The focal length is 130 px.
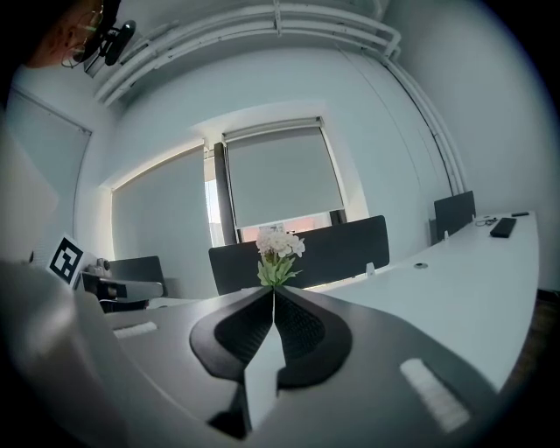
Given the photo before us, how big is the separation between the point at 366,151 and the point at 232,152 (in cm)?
82.5

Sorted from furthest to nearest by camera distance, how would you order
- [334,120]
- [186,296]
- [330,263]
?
[186,296]
[334,120]
[330,263]

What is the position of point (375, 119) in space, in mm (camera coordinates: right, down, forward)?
(638, -670, 616)

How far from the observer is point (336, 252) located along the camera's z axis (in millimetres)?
498

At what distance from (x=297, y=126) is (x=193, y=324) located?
1030 millimetres

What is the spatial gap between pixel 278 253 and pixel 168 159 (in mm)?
1099

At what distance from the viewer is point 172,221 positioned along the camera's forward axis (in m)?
0.74

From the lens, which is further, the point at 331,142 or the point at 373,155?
the point at 331,142

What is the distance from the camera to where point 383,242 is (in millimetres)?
489

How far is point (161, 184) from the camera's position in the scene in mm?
765

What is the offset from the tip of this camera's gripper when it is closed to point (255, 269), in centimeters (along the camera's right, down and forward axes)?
(-8.3, 13.8, 40.6)

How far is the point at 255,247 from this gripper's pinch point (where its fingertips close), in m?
0.42

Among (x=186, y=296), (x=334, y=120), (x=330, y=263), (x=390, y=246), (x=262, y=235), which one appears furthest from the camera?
(x=186, y=296)

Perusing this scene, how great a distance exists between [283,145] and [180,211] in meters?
0.80

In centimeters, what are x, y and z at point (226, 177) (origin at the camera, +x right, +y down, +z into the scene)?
(-36.0, -30.9, 85.6)

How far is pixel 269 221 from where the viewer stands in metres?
0.78

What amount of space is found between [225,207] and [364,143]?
93.9 cm

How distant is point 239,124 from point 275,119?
241 millimetres

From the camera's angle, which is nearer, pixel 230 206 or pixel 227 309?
pixel 227 309

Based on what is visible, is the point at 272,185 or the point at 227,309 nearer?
the point at 227,309

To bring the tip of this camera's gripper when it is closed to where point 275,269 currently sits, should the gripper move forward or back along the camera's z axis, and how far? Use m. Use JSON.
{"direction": "forward", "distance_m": 0.200}

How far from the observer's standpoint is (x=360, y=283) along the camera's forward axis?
1.513 feet

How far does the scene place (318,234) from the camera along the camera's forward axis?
502mm

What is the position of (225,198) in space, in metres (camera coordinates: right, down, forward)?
(-0.354, -0.159, 0.845)

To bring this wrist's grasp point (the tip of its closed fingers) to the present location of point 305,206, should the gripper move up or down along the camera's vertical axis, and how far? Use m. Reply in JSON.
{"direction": "up", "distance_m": 0.147}

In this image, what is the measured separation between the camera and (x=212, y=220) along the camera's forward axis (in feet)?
2.57

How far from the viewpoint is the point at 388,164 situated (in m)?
0.60
